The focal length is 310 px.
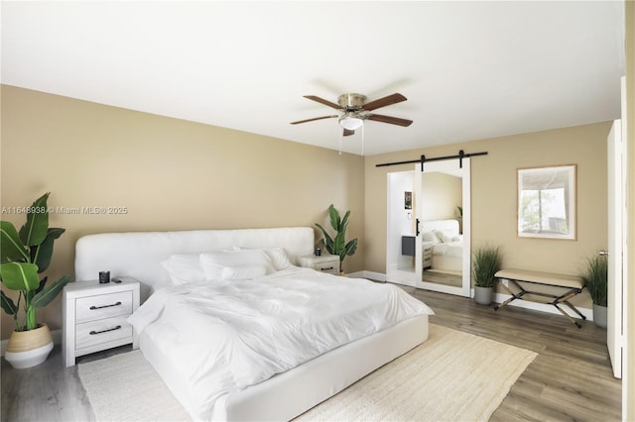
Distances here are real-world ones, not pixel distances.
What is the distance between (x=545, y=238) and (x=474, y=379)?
285 cm

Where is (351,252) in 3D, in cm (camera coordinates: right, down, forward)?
(63, 75, 567)

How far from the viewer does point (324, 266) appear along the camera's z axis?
4.90 metres

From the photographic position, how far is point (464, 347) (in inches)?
125

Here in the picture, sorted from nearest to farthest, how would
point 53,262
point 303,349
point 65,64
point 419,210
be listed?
point 303,349
point 65,64
point 53,262
point 419,210

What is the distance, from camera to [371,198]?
6.46 meters

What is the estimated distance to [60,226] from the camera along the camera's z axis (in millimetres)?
3205

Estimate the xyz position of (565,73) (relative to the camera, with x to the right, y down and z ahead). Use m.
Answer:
(2.11, -1.17, 2.64)

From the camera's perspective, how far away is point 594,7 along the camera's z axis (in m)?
1.80

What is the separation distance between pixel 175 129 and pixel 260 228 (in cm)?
182

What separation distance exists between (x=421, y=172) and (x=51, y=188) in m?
5.29

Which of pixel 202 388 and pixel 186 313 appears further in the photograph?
pixel 186 313

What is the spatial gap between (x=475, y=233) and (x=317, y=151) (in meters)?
3.01

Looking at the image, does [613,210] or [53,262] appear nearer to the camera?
[613,210]

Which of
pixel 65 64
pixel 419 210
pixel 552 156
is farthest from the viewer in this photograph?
pixel 419 210

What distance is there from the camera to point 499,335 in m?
3.52

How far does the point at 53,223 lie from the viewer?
316cm

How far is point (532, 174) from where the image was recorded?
4.50 meters

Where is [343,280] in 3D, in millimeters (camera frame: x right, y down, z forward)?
(283, 754, 3344)

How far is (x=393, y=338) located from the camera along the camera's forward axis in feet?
9.26

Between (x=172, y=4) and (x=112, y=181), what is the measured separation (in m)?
2.38

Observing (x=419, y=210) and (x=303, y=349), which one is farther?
(x=419, y=210)

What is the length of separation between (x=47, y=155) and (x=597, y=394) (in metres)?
5.29
